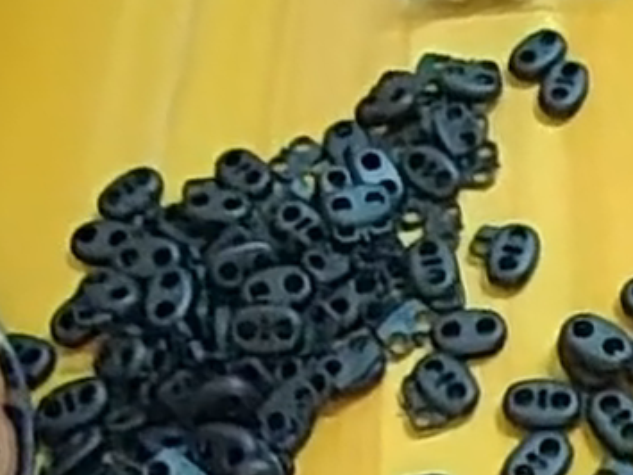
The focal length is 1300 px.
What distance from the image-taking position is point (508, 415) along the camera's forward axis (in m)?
0.359

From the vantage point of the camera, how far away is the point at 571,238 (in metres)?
0.386

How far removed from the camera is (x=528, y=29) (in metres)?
0.445

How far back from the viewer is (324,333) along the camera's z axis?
38.4 centimetres

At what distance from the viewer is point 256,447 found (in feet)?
1.161

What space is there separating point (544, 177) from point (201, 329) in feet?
0.379

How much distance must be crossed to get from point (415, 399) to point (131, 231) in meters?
0.108

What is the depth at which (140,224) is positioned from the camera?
416 millimetres

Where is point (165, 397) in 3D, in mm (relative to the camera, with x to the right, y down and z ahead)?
(-42, 45, 374)

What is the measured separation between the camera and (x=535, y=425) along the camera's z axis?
1.162 ft

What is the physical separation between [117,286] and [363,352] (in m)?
0.077

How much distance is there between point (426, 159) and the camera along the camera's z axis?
408 mm

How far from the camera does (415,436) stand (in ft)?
1.196

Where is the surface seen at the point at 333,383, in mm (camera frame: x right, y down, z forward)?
(5, 41, 369)

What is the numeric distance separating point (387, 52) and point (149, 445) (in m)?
0.163

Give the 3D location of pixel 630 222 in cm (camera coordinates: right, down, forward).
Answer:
(9.5, -0.5, 38.7)

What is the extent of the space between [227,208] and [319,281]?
41mm
